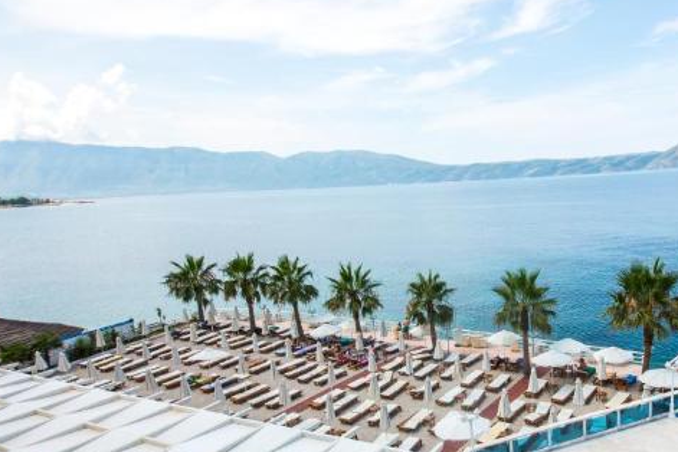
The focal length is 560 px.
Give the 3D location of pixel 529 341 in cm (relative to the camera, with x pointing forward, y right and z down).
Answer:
(2908, 1055, 650)

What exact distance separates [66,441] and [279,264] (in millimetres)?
25770

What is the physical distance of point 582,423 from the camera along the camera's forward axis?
51.5 feet

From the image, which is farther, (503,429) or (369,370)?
(369,370)

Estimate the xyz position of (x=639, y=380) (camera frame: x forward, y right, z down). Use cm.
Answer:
(2265, 1382, 714)

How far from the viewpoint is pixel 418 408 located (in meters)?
24.7

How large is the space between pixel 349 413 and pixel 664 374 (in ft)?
44.2

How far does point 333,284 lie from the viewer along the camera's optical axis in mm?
36863

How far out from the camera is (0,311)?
269 feet

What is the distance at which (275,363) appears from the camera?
3132 centimetres

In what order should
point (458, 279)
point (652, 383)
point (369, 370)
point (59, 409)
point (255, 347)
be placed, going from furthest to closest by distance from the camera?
point (458, 279) → point (255, 347) → point (369, 370) → point (652, 383) → point (59, 409)

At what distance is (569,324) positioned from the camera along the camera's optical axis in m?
45.0

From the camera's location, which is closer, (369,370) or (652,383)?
(652,383)

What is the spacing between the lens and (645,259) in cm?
6871

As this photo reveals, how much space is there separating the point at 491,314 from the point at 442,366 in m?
26.7

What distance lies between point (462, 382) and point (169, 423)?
54.2 ft

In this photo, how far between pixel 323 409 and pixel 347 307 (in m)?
11.2

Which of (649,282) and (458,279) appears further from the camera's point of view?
(458,279)

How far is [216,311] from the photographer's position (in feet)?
162

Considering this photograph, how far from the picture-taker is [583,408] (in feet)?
69.9

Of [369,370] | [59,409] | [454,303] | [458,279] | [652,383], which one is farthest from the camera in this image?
[458,279]

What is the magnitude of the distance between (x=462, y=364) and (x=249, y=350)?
13.7m

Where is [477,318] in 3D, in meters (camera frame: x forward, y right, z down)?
(53.89, 13.93, 9.46)
